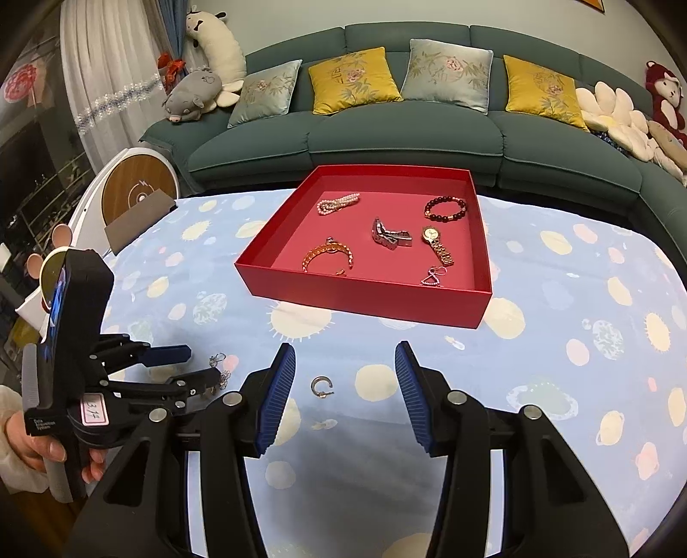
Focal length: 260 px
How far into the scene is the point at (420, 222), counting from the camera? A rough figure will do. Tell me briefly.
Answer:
Approximately 34 centimeters.
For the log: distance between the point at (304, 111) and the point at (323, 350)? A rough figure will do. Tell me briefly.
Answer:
131 centimeters
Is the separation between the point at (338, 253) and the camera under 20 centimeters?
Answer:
No
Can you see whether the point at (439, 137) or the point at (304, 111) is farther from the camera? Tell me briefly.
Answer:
the point at (304, 111)
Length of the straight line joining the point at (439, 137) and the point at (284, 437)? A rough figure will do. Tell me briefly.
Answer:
Somewhere around 89 centimeters.
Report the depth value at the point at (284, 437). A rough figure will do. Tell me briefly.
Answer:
Depth: 17 centimeters.
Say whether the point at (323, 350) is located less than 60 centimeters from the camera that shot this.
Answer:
Yes
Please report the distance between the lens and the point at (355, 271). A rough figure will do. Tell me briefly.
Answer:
Close to 29 centimeters.
